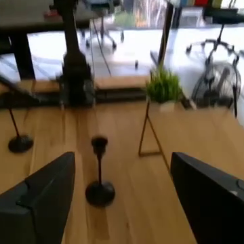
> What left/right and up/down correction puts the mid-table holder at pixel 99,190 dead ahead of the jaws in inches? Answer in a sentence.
Shift it 1.1 inches left and 10.4 inches down.
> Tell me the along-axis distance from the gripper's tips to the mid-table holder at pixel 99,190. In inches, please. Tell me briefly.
12.5 inches more.
